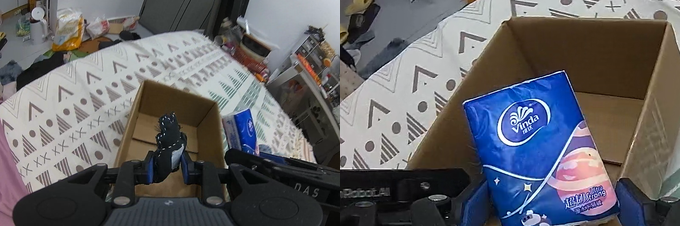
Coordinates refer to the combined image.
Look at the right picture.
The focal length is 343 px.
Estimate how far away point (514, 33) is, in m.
0.313
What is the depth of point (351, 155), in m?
0.392
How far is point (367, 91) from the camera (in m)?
0.452
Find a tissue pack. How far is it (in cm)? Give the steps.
Location: (540, 156)
Opposite edges: (484, 178), (593, 139)
Span in pixels = √((593 - 484)² + (178 - 139)²) = 116 px
Real span ≈ 4.5 cm
Distance from the camera = focal length × real span / span in pixels = 343 × 4.5 / 116 = 13.3 cm
